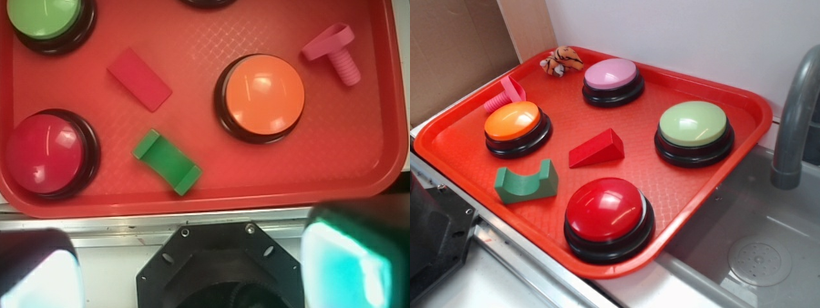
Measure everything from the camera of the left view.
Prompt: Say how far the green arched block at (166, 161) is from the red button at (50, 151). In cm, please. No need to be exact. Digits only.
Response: 10

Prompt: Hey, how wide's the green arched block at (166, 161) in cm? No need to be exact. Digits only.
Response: 3

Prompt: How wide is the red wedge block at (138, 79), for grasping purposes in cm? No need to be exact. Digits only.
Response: 3

